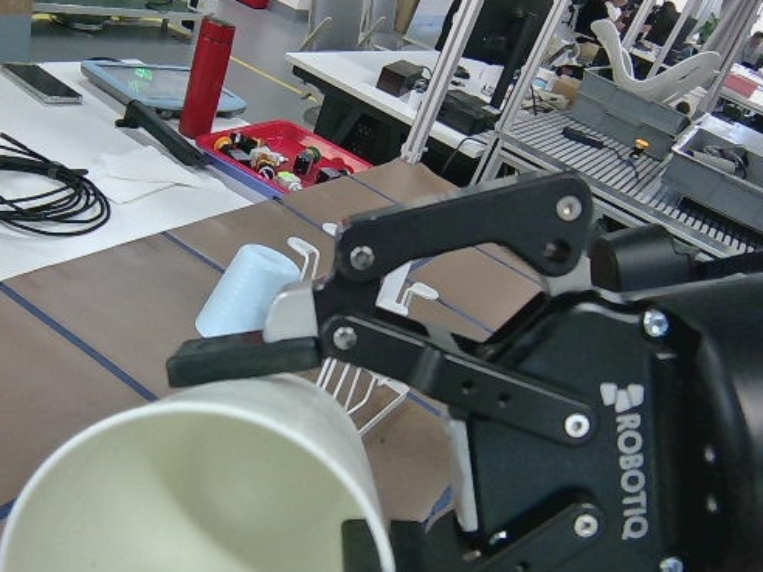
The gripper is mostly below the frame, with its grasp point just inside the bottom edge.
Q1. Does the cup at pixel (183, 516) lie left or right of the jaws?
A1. left

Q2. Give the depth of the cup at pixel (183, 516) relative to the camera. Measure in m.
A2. 0.205m

